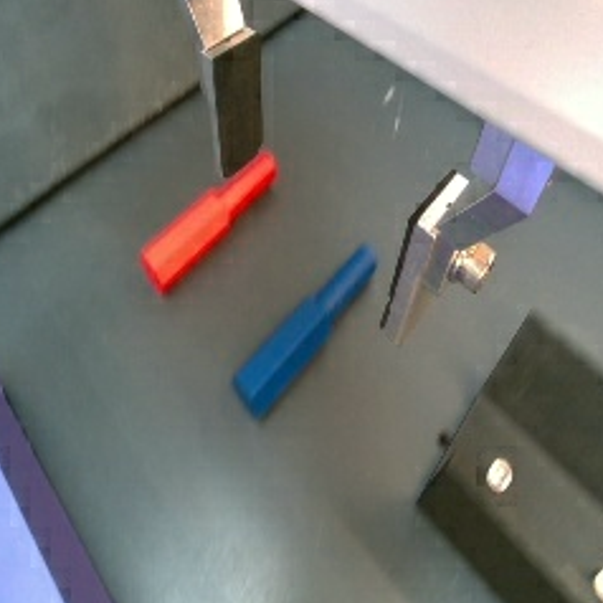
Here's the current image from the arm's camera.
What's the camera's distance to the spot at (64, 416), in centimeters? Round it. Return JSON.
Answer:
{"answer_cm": 20}
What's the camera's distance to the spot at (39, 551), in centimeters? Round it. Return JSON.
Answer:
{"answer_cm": 13}
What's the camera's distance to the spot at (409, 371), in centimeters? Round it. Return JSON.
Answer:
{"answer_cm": 22}
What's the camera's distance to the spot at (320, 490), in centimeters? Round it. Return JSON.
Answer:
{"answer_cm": 19}
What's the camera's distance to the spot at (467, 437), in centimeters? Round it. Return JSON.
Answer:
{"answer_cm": 20}
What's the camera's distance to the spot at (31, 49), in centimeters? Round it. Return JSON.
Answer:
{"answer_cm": 25}
